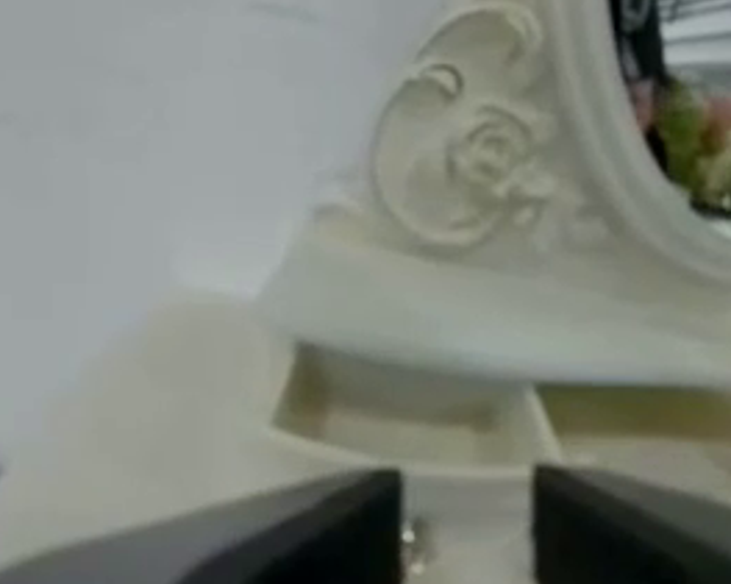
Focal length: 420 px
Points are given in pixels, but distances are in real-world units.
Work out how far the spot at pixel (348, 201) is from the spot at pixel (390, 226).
About 3.6 cm.
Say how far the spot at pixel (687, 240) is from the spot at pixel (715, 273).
About 5.7 cm.
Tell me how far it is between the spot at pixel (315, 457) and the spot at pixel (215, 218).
About 25.0 cm.
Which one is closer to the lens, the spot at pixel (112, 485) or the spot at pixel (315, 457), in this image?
The spot at pixel (315, 457).
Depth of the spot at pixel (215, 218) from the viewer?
About 36.0 cm.
